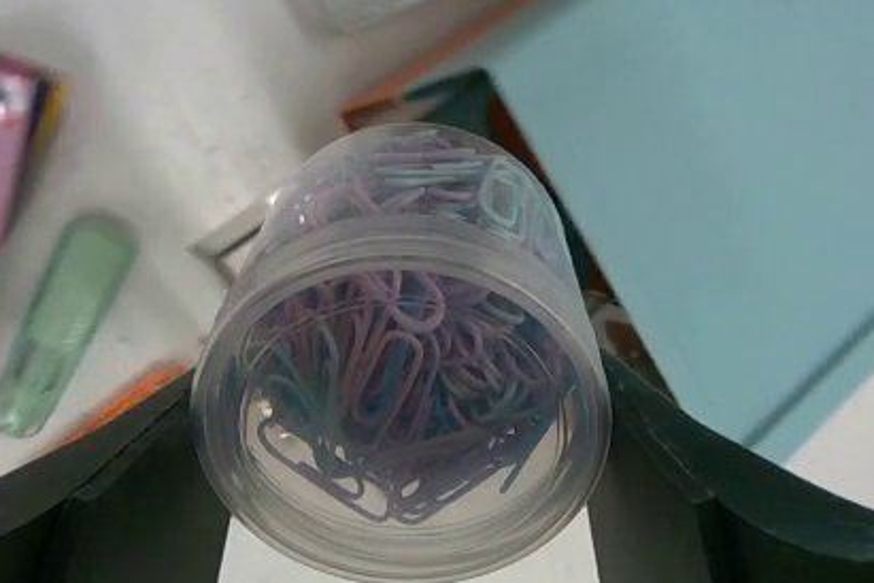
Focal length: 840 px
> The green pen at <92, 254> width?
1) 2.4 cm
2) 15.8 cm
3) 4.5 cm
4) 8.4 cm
1)
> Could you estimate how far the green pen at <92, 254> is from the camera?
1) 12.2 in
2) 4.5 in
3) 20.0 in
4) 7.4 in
1)
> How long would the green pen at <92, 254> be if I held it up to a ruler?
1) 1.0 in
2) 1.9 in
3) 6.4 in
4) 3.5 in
4)
